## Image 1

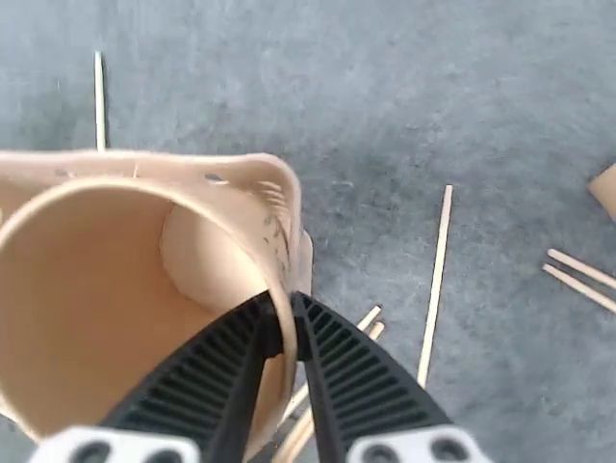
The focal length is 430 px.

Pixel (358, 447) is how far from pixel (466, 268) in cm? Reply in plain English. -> As the crow flies, pixel (466, 268) to pixel (358, 447) is 25.8 cm.
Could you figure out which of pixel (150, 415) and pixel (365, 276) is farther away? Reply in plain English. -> Of pixel (150, 415) and pixel (365, 276), the one sitting further away is pixel (365, 276).
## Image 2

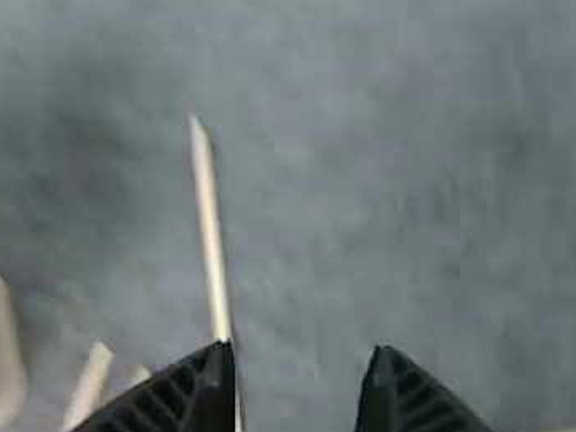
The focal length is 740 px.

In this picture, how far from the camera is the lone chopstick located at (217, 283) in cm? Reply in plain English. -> From the viewpoint of this photo, the lone chopstick located at (217, 283) is 31.6 cm away.
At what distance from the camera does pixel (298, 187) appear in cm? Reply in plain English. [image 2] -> By my estimate, pixel (298, 187) is 32.5 cm from the camera.
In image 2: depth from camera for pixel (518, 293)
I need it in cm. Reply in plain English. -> Pixel (518, 293) sits 31.5 cm from the camera.
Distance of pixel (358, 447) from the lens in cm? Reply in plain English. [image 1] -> The camera depth at pixel (358, 447) is 7.7 cm.
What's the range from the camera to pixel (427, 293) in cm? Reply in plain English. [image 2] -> The distance between the camera and pixel (427, 293) comes out to 31.6 cm.
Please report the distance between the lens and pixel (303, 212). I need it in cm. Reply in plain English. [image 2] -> The camera depth at pixel (303, 212) is 32.3 cm.
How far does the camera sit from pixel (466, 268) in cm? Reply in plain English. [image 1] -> Pixel (466, 268) is at a depth of 31.4 cm.
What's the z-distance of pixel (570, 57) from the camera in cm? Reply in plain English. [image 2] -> The camera is separated from pixel (570, 57) by 33.5 cm.
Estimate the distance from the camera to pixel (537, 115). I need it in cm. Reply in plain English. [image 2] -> The distance between the lens and pixel (537, 115) is 33.0 cm.
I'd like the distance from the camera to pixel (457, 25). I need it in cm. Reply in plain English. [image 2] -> From where the picture was taken, pixel (457, 25) is about 33.9 cm away.
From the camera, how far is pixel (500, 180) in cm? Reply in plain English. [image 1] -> The range from the camera to pixel (500, 180) is 32.4 cm.
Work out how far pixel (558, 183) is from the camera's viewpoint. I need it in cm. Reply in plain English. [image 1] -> The z-distance from the camera to pixel (558, 183) is 32.2 cm.
